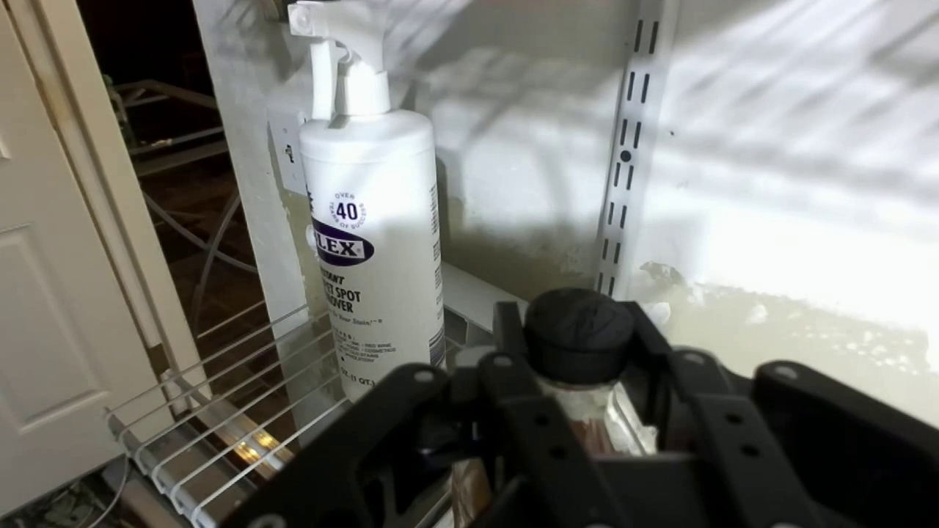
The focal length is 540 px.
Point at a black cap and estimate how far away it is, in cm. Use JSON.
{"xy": [579, 345], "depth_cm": 14.8}
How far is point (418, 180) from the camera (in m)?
0.308
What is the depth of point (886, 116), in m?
0.299
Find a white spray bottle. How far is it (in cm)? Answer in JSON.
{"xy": [378, 257], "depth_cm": 31.7}
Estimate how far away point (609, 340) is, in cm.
14.9
